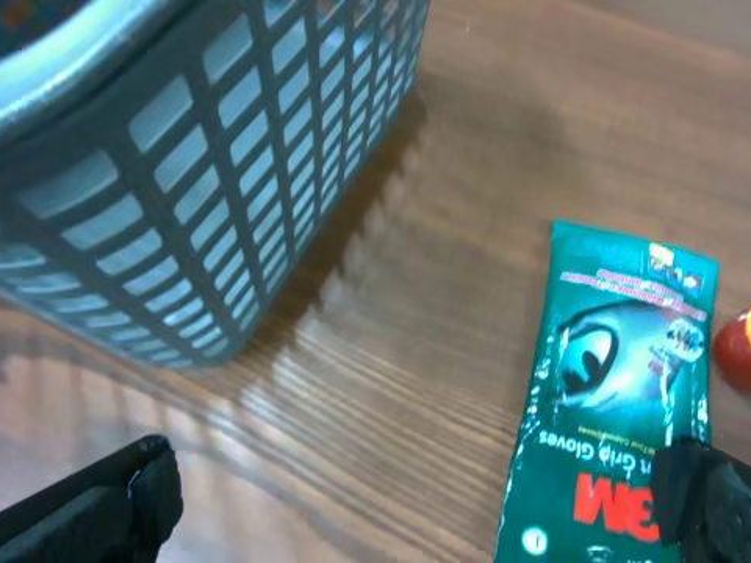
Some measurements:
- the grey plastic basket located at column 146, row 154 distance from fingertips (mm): 136
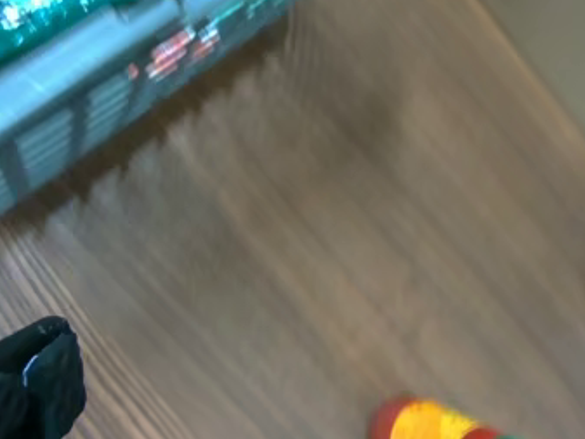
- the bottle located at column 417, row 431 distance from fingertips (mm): 349
